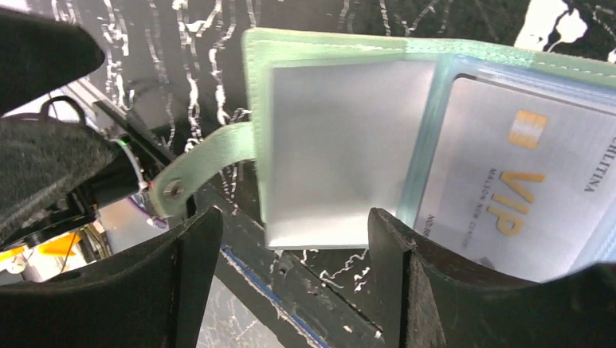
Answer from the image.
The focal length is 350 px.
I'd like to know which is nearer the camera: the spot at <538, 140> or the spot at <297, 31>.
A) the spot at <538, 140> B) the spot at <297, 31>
A) the spot at <538, 140>
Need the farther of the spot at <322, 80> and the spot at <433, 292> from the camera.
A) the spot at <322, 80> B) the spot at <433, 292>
A) the spot at <322, 80>
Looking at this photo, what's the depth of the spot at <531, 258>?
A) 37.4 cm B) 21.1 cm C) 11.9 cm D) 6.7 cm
C) 11.9 cm
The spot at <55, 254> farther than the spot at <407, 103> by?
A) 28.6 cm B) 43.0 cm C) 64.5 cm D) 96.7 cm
C) 64.5 cm
